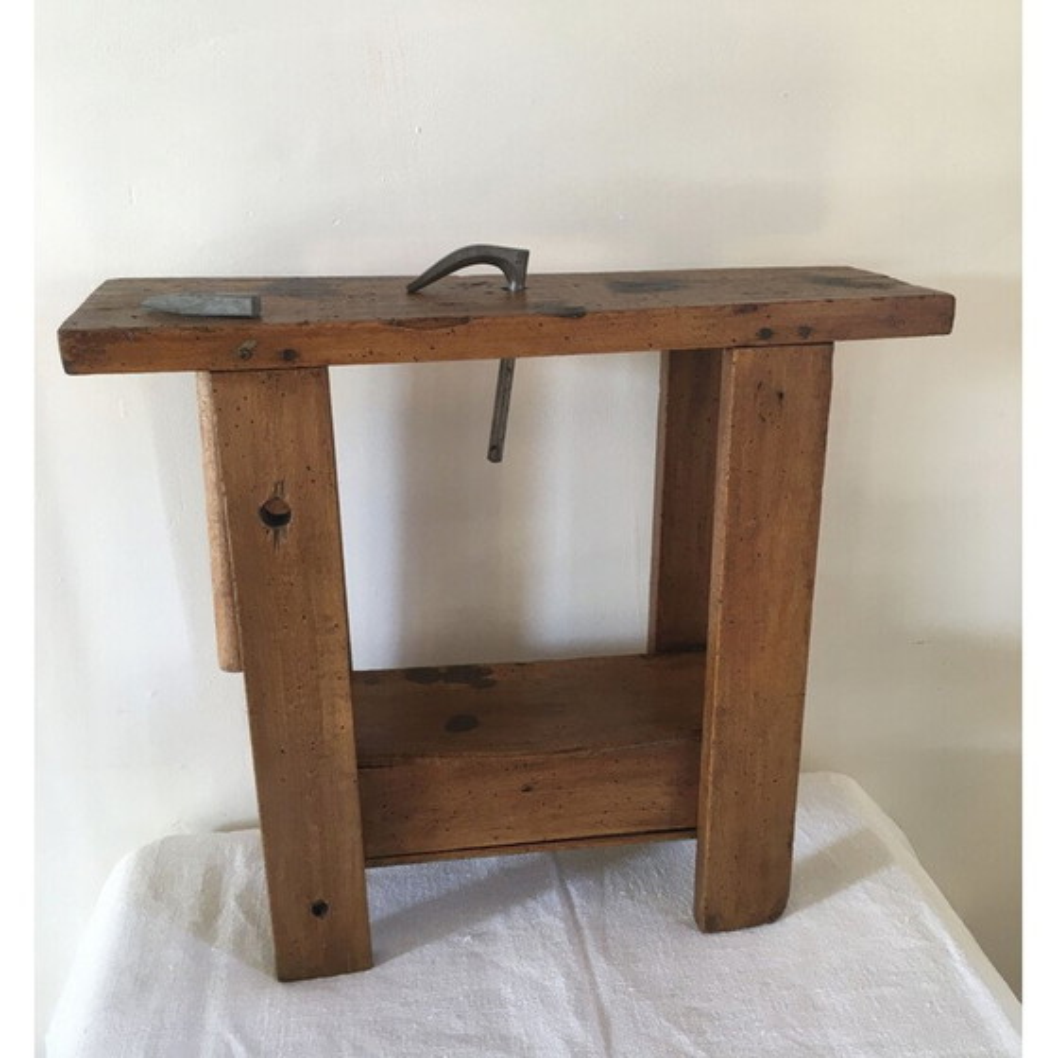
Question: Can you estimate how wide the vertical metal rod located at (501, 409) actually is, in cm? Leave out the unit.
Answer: 1

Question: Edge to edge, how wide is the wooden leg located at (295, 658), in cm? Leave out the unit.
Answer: 7

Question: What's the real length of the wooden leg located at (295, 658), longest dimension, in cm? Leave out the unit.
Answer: 43

